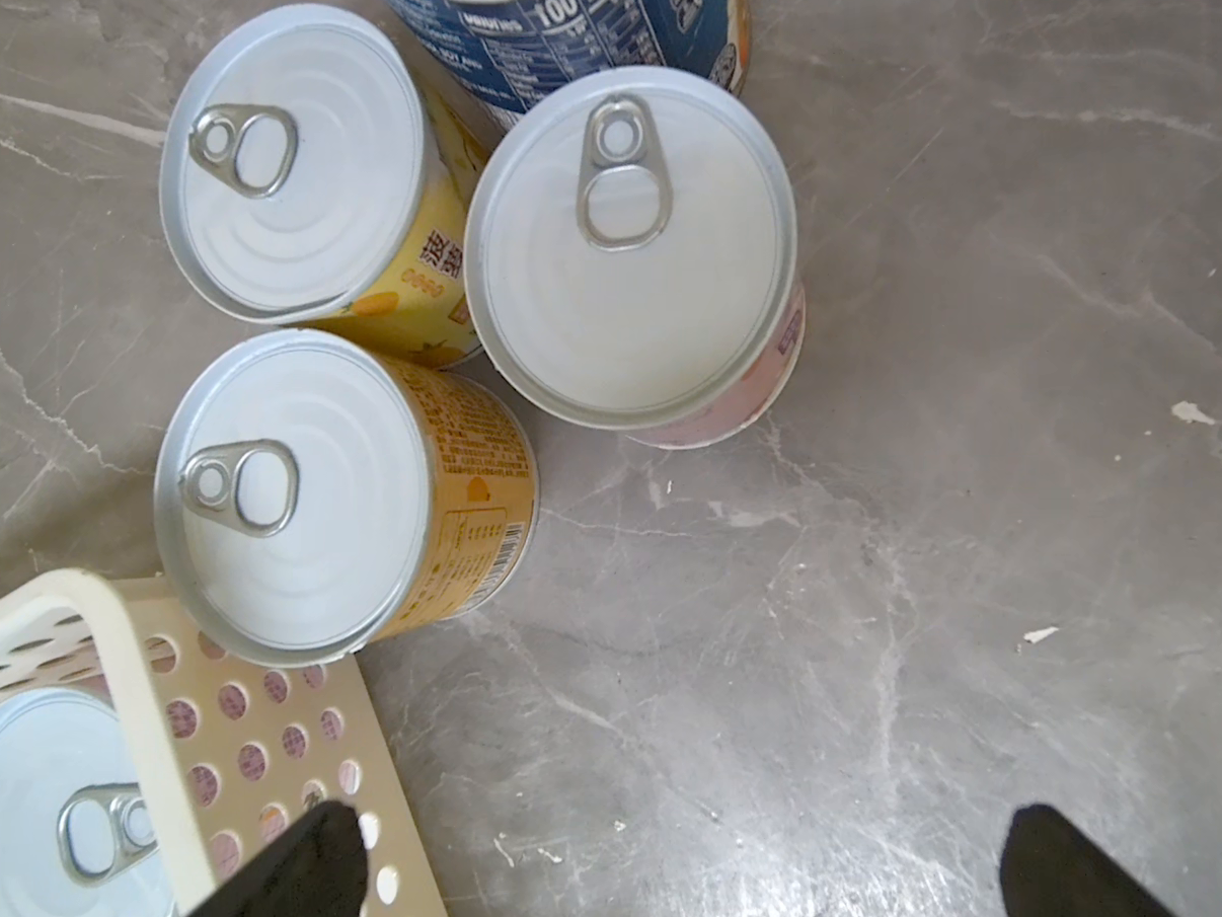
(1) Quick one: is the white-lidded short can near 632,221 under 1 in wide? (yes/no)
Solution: no
